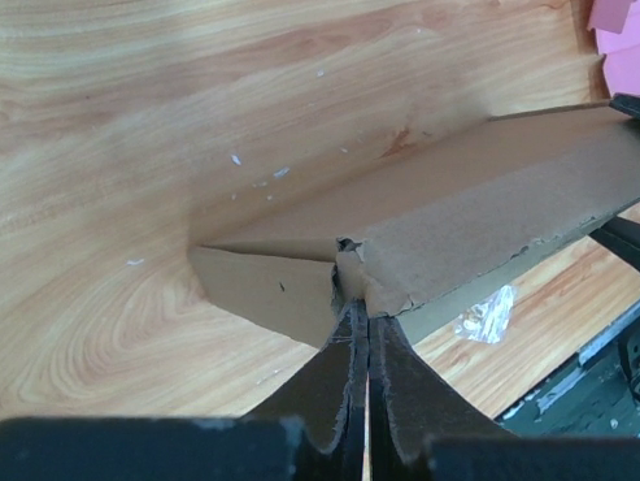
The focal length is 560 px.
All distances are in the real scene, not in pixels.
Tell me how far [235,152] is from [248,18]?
6.1cm

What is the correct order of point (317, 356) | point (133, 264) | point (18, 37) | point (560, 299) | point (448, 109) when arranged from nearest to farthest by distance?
point (317, 356) → point (18, 37) → point (133, 264) → point (448, 109) → point (560, 299)

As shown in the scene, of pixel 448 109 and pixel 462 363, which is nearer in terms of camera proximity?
pixel 448 109

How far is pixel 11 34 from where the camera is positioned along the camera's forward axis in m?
0.22

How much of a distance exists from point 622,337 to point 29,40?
0.45 meters

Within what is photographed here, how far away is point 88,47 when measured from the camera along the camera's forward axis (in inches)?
9.13

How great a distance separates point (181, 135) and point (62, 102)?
0.154ft

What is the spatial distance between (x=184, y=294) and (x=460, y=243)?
6.01 inches

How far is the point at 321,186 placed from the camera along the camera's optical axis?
0.956 feet

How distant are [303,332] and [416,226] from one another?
58 millimetres

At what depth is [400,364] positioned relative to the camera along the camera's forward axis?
0.325 feet

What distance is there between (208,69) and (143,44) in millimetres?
28

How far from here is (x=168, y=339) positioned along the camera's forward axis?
10.26 inches

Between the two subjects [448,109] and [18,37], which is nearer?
[18,37]

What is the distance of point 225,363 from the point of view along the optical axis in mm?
275

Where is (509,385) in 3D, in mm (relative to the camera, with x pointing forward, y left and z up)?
(381, -133, -102)

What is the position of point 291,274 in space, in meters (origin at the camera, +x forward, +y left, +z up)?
(0.176, 0.008, -0.011)

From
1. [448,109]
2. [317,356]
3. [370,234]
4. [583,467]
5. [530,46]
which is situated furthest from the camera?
[530,46]

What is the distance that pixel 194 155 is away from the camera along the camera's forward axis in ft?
0.84

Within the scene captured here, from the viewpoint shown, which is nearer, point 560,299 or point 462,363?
point 462,363

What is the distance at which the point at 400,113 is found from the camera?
12.19 inches

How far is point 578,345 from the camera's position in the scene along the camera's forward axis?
417 mm

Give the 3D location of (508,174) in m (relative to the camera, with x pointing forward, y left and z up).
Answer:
(0.168, -0.058, 0.020)
